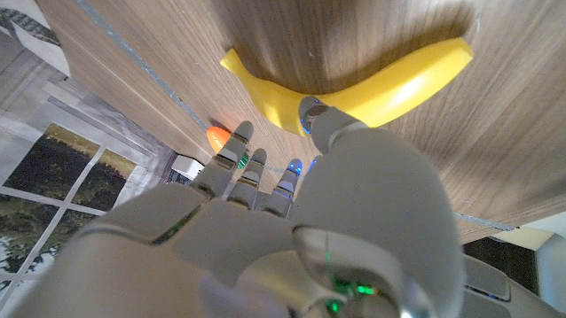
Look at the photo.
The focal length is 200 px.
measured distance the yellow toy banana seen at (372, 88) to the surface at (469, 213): 261 mm.
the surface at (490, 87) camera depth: 124 mm.
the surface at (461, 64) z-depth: 109 mm.
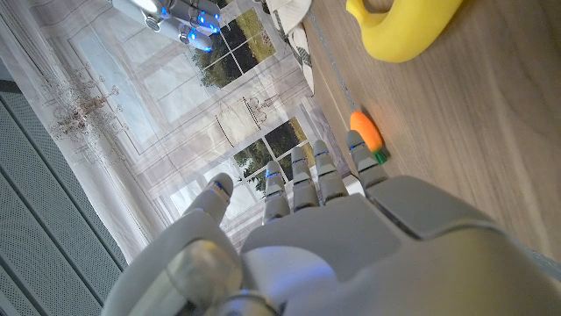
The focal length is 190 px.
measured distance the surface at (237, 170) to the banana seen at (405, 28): 577 mm.
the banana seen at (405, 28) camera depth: 129 mm.
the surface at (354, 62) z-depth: 285 mm.
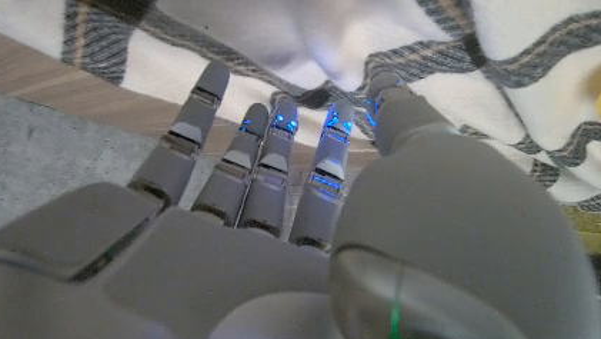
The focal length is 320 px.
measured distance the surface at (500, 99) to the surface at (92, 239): 270 mm.
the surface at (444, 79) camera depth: 214 mm.
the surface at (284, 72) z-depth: 219 mm.
